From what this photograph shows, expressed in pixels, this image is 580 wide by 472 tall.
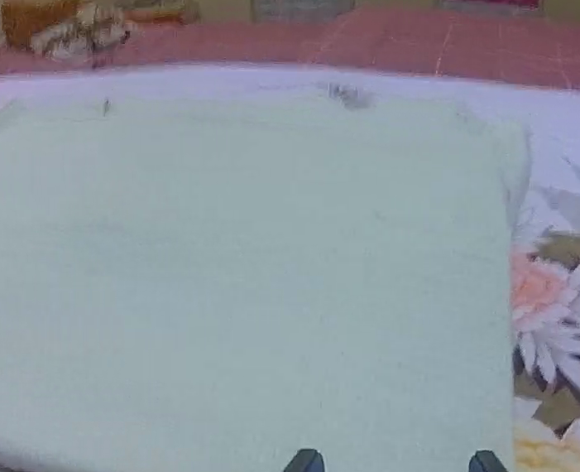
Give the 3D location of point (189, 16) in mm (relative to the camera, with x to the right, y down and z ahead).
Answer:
(-443, -912, 2446)

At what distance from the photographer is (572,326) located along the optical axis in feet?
0.680

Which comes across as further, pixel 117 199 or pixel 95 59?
pixel 95 59

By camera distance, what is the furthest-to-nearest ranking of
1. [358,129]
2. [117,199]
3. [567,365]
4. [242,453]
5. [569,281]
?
[358,129], [117,199], [569,281], [567,365], [242,453]

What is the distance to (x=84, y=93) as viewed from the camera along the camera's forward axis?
46.9 cm

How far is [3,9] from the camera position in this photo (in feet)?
5.594

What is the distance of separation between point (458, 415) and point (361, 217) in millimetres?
97

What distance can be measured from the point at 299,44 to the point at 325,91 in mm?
1252

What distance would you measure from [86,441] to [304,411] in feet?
0.200

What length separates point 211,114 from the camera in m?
0.370

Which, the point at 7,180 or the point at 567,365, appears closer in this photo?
the point at 567,365

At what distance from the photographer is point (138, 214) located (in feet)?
0.840

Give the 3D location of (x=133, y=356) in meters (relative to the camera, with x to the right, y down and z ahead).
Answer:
(-0.049, 0.035, 0.184)

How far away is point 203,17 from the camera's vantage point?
2537mm

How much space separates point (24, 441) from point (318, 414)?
0.089 meters

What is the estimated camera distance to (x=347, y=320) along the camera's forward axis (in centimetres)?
18.7

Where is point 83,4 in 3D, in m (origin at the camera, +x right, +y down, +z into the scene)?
(-0.744, -0.816, 1.977)

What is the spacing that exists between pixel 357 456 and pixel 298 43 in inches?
63.11

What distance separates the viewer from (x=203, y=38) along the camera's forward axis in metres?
1.873

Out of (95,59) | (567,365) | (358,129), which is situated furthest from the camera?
(95,59)

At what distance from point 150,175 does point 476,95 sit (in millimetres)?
246

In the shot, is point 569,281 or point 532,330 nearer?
point 532,330

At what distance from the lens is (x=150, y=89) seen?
1.487 ft
